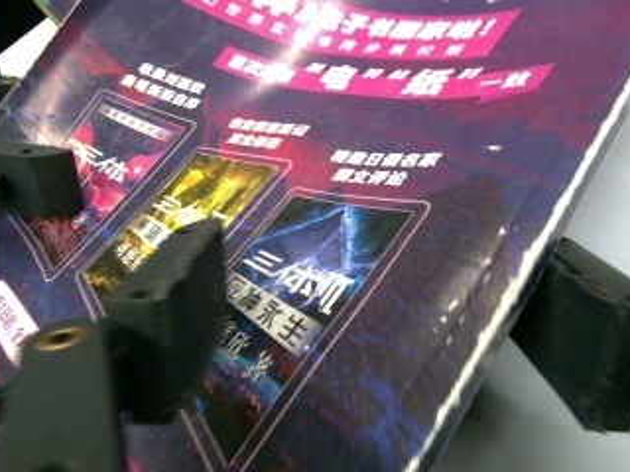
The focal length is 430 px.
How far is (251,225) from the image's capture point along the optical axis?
0.433ft

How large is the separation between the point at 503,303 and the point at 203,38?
169mm

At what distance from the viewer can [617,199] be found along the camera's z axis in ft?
0.436

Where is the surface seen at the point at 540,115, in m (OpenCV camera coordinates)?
(0.056, -0.030, 0.104)

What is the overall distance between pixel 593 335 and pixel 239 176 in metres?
0.110

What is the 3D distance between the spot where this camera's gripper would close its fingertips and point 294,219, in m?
0.026

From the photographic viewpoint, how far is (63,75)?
21.4 centimetres

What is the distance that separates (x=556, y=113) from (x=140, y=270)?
0.101 metres

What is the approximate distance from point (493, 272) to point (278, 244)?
0.064 meters

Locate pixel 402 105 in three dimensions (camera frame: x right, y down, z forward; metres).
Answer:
(0.023, -0.035, 0.113)

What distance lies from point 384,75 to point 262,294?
74mm

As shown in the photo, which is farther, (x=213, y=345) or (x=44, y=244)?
(x=44, y=244)

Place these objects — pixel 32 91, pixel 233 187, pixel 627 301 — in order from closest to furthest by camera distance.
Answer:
pixel 627 301 → pixel 233 187 → pixel 32 91

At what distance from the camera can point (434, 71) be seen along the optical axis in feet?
0.404

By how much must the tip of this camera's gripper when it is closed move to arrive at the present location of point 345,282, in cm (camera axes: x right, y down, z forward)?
(-0.6, 0.4, -1.6)

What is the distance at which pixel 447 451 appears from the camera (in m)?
0.111

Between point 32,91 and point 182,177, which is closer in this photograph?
point 182,177

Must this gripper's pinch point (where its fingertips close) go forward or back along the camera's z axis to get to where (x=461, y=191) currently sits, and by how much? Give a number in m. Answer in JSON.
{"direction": "back", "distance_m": 0.024}

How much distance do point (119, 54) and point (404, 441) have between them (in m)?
0.207

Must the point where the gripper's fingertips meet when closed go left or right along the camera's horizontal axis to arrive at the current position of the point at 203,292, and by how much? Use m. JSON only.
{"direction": "left", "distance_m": 0.035}

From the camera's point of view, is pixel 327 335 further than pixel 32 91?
No

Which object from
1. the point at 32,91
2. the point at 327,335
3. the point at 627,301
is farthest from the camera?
the point at 32,91

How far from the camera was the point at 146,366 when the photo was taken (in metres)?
0.074

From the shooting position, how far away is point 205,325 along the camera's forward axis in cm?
8.8

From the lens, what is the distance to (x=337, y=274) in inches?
4.20

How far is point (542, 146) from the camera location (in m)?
0.100

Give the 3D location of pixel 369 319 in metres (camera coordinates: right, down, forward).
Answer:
(0.011, 0.016, 0.083)
